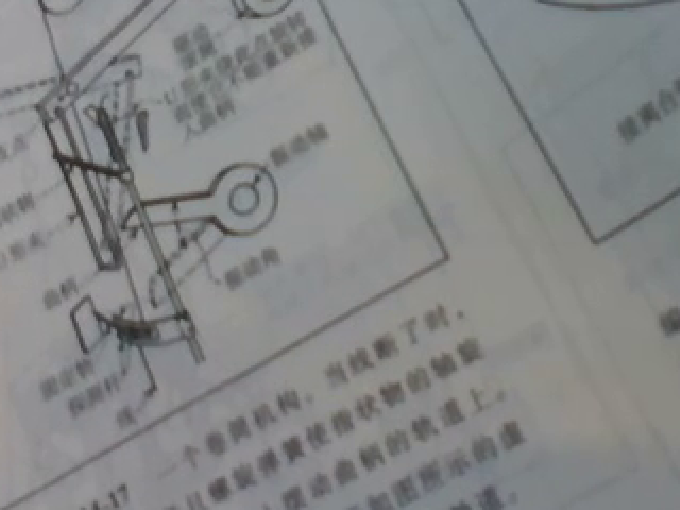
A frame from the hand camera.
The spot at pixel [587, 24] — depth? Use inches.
6.0 inches

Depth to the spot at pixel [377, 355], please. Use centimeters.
15.8 centimeters

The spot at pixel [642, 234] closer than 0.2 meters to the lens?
yep

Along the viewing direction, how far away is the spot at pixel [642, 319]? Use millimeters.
151 millimeters

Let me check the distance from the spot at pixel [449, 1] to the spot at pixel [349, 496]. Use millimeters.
63 millimeters

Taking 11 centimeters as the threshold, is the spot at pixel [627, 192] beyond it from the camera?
yep

